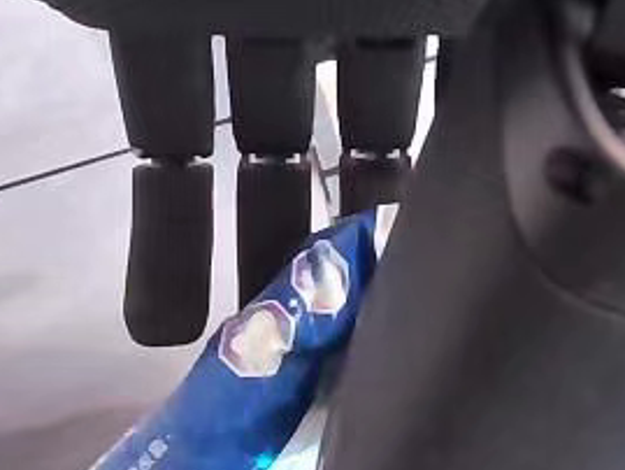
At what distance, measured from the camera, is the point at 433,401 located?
2.43 inches

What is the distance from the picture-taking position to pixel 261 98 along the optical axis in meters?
0.14

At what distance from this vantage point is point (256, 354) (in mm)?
102

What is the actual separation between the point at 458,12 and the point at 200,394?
6.3 centimetres

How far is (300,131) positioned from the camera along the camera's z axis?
0.15 m

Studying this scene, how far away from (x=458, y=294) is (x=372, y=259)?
0.05 meters

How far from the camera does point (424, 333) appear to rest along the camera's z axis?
0.200 ft

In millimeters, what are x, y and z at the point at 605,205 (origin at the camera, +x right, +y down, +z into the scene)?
(20, -2, 47)

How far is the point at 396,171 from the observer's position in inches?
5.80

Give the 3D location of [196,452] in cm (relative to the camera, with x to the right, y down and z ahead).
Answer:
(-1.6, 2.9, 9.6)

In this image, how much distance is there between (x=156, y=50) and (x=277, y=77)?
0.077ft

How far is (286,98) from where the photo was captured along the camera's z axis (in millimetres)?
143

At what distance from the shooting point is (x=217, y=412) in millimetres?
99

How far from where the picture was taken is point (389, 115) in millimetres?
144

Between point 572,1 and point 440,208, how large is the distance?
0.062 feet

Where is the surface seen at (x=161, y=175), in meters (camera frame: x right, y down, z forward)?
(-0.032, -0.012, 0.150)
